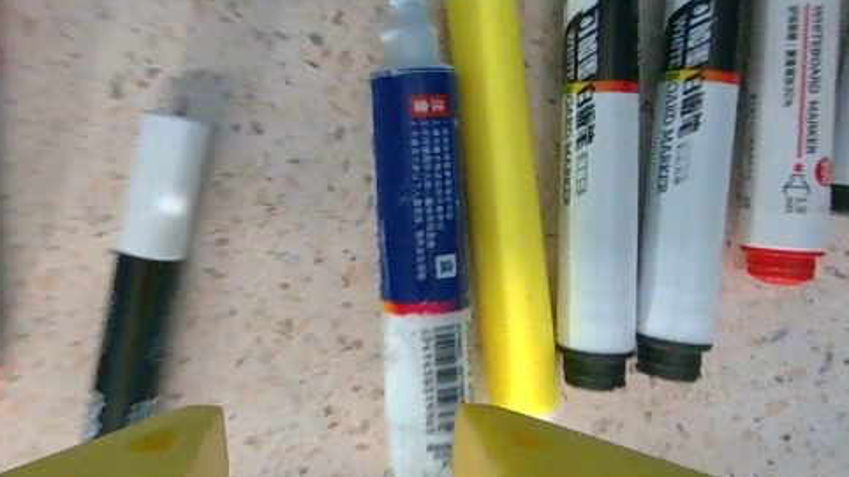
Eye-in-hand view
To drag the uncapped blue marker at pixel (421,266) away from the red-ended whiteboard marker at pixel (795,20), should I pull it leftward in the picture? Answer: yes
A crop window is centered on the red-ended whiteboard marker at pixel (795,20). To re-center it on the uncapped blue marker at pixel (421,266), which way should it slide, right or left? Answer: left
